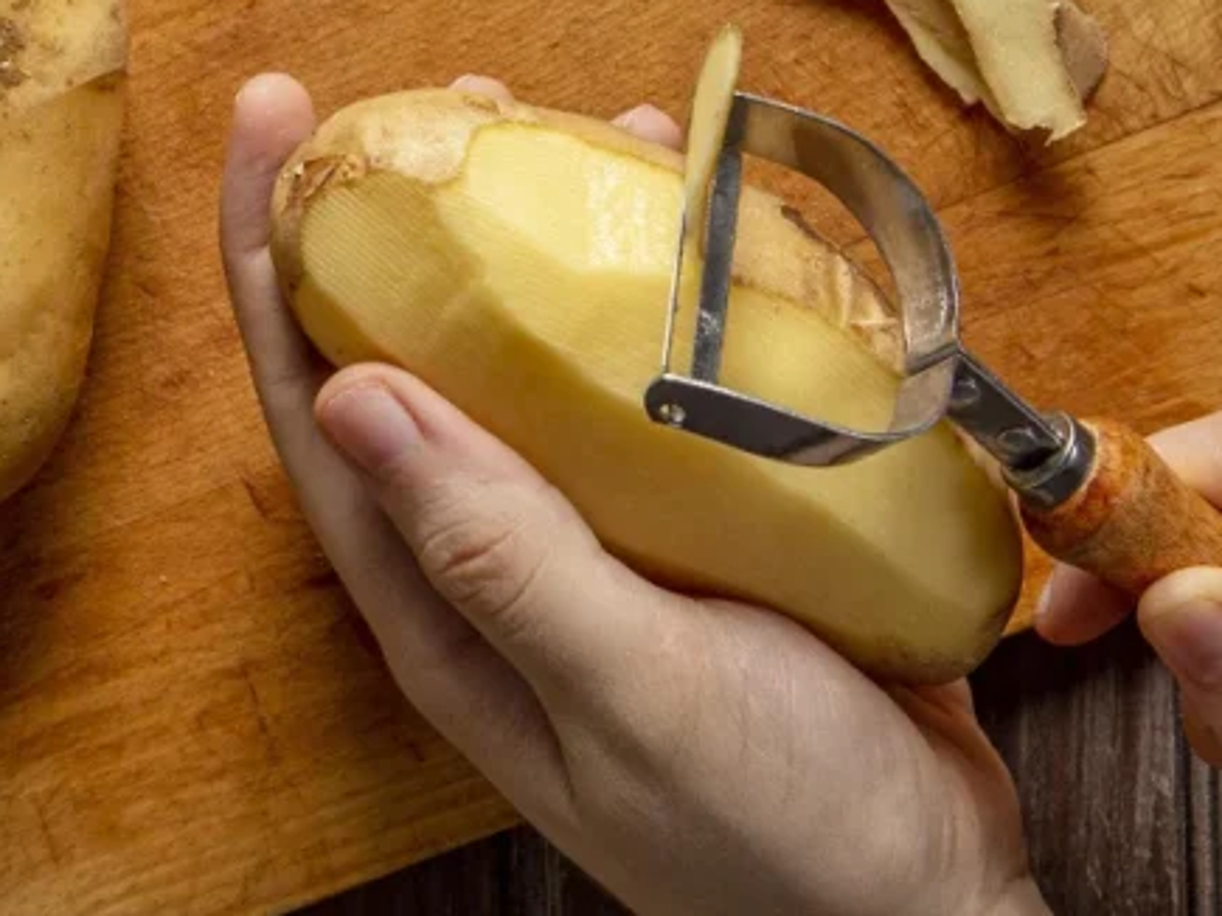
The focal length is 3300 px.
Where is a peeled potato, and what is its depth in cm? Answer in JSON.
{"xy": [577, 358], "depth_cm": 47.1}
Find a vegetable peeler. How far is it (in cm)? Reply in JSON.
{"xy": [945, 380], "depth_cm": 45.4}
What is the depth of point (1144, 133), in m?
0.552
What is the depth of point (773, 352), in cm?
47.1
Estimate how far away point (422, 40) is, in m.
0.554
